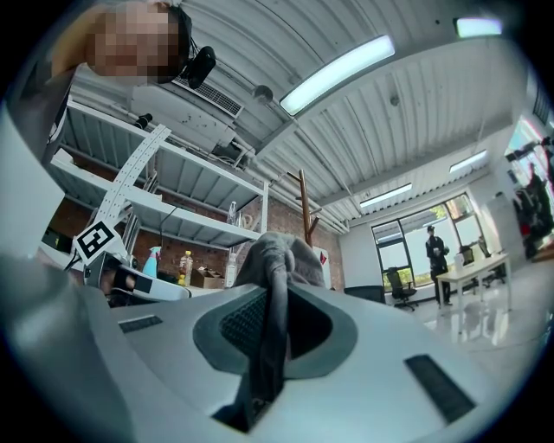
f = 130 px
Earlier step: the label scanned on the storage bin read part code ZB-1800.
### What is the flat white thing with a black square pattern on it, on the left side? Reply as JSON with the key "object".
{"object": "fiducial marker"}

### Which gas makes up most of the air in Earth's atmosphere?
Nitrogen

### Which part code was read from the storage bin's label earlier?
ZB-1800

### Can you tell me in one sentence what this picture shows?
A wide fisheye view of a bright workshop-like room shows a grey cloth held up close in front, metal shelves on the left, a person leaning in at the top left, and another person standing near a white table by the windows.

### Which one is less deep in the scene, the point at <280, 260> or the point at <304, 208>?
The point at <280, 260>

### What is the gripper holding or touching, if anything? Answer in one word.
Cloth

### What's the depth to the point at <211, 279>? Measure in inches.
About 29.0 inches

